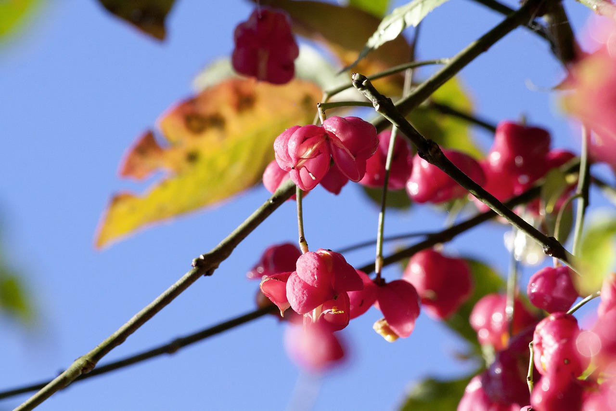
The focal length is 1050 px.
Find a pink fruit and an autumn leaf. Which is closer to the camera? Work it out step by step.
Pink fruit: at (439, 180), depth ≈ 16.8 cm
Autumn leaf: at (208, 151), depth ≈ 20.3 cm
Compare the depths: 16.8 < 20.3
Answer: pink fruit
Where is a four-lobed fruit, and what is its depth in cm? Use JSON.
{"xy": [439, 282], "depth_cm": 19.2}
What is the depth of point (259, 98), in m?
0.206
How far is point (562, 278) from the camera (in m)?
0.143
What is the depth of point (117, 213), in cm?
19.8
